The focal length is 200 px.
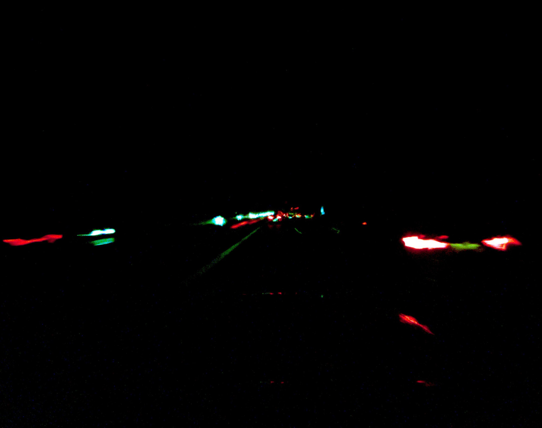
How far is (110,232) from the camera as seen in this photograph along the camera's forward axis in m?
24.4

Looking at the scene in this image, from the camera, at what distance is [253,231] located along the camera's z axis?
1864cm

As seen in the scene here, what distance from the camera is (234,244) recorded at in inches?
401

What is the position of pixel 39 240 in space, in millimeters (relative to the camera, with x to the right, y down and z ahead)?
(-15510, 1774, 13387)

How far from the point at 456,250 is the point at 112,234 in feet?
102

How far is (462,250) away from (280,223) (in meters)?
27.3

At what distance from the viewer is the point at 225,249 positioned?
849cm

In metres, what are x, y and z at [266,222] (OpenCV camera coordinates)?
(-1.17, 1.33, 29.69)

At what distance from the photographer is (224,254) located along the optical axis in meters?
7.85

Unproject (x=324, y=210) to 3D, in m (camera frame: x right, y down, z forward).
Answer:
(15.96, -0.56, 65.21)

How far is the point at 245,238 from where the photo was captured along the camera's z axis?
12.7 metres

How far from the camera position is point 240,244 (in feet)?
35.0

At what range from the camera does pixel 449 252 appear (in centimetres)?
256

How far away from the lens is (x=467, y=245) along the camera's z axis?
2.45 metres
